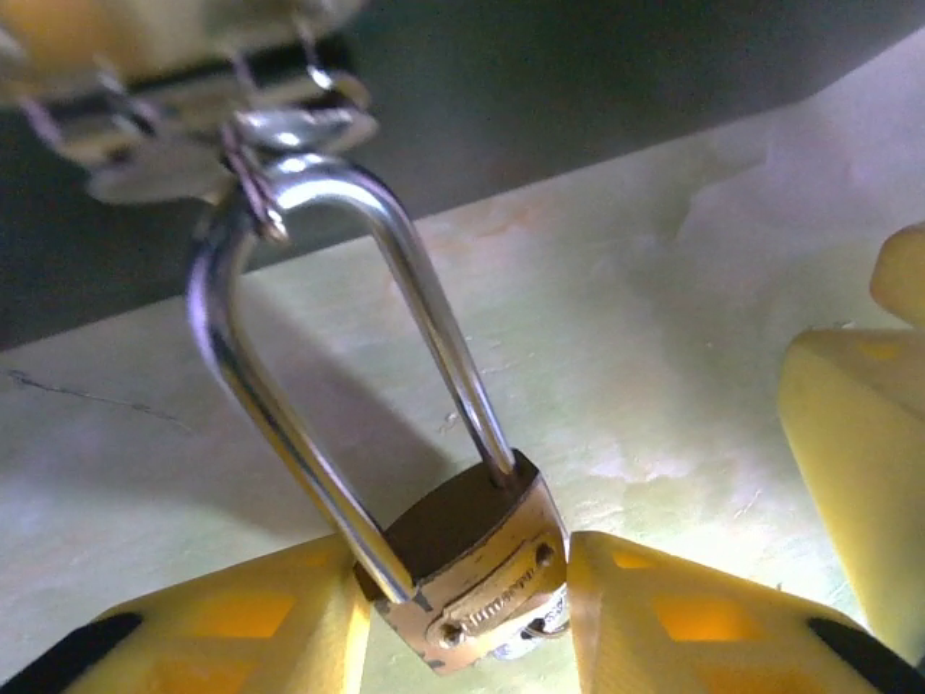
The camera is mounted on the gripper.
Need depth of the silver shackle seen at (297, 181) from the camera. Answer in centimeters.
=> 6 centimeters.
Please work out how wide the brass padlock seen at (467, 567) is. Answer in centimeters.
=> 3 centimeters.
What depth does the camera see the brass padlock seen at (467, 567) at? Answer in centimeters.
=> 8 centimeters.
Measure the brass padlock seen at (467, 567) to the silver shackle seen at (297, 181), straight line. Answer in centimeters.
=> 6 centimeters.
